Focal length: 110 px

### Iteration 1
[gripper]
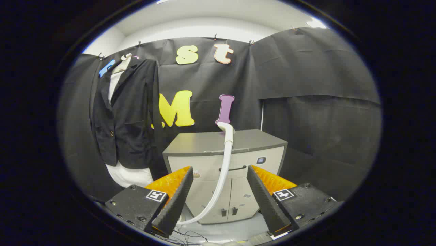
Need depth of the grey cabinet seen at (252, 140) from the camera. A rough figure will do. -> ~459 mm.
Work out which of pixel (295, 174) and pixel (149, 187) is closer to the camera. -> Pixel (149, 187).

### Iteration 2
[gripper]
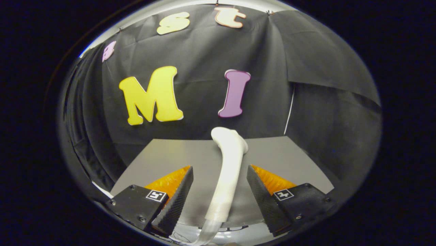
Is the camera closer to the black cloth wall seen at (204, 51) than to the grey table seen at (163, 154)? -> No.
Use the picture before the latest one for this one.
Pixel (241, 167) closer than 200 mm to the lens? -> No.

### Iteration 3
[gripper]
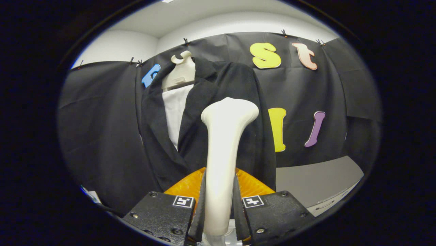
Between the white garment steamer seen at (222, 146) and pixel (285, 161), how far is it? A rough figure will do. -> ~693 mm.
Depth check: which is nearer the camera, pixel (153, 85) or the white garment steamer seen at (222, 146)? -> The white garment steamer seen at (222, 146).
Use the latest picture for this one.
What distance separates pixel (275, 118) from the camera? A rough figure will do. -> ~565 mm.
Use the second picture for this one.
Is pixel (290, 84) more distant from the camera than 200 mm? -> Yes.
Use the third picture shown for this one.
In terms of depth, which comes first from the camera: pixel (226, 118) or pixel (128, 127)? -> Pixel (226, 118).
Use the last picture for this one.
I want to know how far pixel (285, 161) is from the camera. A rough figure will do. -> ~602 mm.
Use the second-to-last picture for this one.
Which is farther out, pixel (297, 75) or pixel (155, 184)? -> Pixel (297, 75).
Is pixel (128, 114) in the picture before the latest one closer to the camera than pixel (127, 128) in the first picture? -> No.
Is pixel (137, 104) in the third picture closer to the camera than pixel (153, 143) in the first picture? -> No.
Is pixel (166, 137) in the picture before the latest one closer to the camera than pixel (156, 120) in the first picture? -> No.
